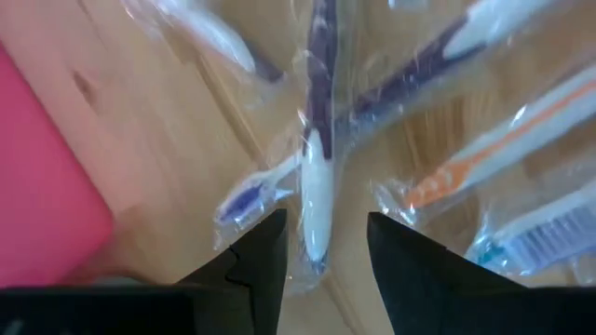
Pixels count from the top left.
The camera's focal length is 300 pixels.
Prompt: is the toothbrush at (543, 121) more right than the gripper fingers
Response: Yes.

